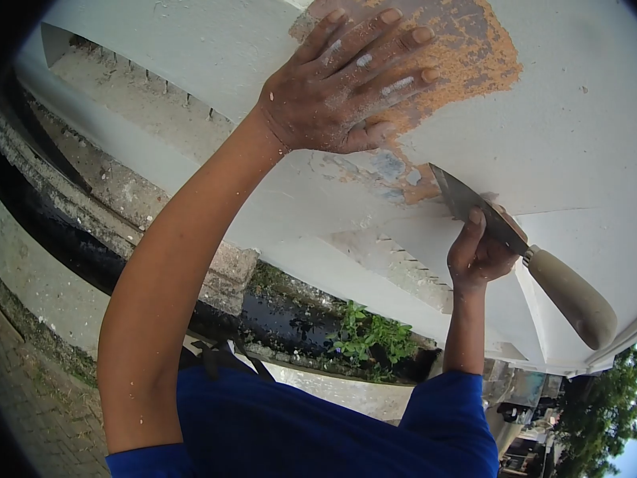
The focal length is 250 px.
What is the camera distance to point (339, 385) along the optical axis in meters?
1.61

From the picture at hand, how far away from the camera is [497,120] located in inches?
5.02

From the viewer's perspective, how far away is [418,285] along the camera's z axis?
3.032 feet

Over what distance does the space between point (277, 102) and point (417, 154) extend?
0.13m

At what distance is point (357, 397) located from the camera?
1.72m

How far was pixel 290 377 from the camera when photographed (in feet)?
4.53

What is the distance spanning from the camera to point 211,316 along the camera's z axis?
61.51 inches

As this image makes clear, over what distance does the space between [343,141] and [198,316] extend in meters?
1.62

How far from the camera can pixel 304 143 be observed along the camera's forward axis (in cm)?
20.0

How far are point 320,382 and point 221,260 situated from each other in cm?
110.6

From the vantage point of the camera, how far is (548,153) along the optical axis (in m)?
0.12

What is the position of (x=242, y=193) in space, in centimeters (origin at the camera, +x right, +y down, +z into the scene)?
(-6.0, -3.6, 18.4)

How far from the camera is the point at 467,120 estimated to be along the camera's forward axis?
0.472 feet

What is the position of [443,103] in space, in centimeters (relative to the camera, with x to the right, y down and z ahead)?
(8.8, -10.1, 14.3)

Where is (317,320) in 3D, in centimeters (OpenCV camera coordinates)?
(-1.8, 71.8, 209.2)

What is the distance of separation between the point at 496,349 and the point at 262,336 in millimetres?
2350

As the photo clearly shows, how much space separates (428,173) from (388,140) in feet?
0.18
